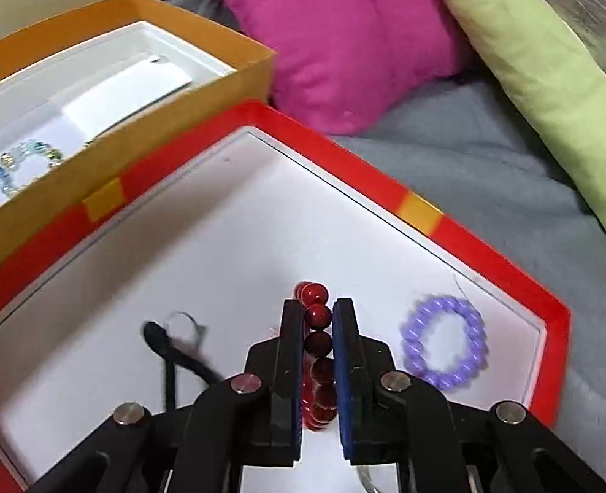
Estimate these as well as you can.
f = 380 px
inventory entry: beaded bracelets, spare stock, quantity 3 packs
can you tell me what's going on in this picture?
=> a black gripper is holding a dark red beaded bracelet over a white tray with a red rim, with a purple beaded ring and a black item also in the tray, another box beside it, and pink and green pillows on grey fabric behind.
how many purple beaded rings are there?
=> just one
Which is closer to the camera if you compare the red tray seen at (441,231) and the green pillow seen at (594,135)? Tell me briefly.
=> Should be the red tray.
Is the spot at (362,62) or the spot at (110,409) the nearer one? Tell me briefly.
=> the spot at (110,409)
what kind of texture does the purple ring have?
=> it has a bumpy, beaded texture made of round, shiny pieces.
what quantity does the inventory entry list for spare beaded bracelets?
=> the entry lists 3 packs.
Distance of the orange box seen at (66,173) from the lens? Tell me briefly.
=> Looks like 0.157 meters.
